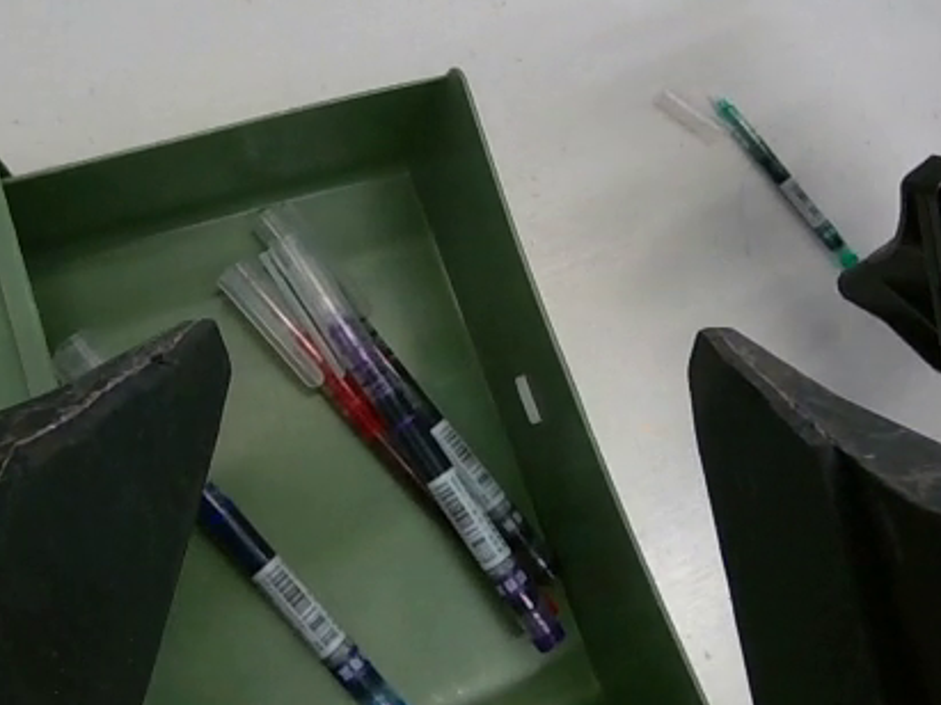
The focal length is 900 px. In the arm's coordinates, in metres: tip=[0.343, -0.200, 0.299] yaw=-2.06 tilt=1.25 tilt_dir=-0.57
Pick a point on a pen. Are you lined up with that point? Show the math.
Pen: at (729, 115)
Going straight down, the gripper lands at: (370, 446)
Error right in the picture ≈ 0.205 m
Error up in the picture ≈ 0.205 m
Picture right, in the arm's axes = (cos(yaw), sin(yaw)) = (cos(-2.06), sin(-2.06)) = (-0.470, -0.883)
Picture up, in the arm's axes = (-sin(yaw), cos(yaw)) = (0.883, -0.470)
Move = error right × picture right + error up × picture up = 0.205 × (-0.470, -0.883) + 0.205 × (0.883, -0.470) = (0.085, -0.277) m
New position = tip + move = (0.343, -0.200) + (0.085, -0.277) = (0.428, -0.477) m
Length of the move = √(0.085² + (-0.277)²) = 0.290 m
Lined up (within 0.02 m)? 0.290 ≥ 0.02, so no
